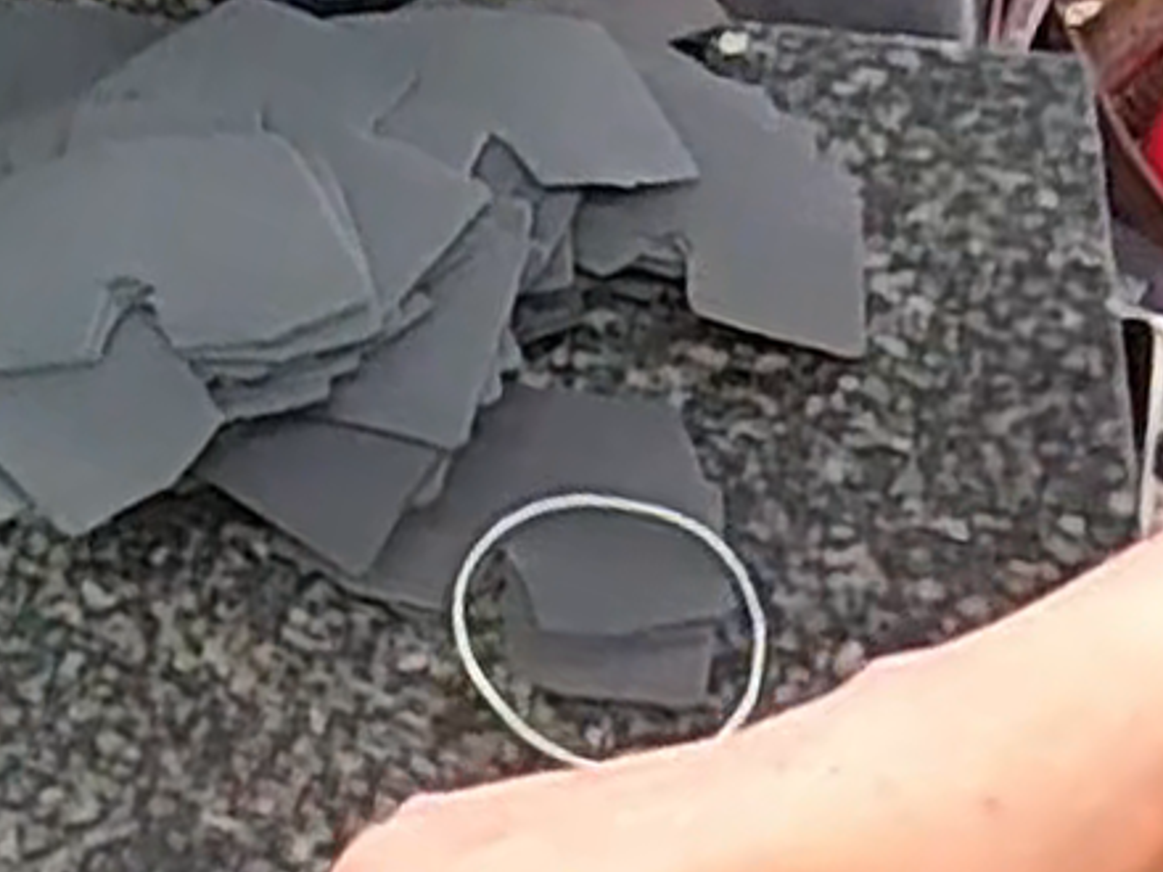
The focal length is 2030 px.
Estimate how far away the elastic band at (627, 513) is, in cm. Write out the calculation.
Opposite edges: (449, 629), (770, 631)
Actual span ≈ 6.1 cm
Apparent span = √((770 − 449)² + (631 − 629)²) = 321 px
Distance = focal length × actual span ÷ apparent span = 2030 × 6.1 ÷ 321 = 38.6 cm
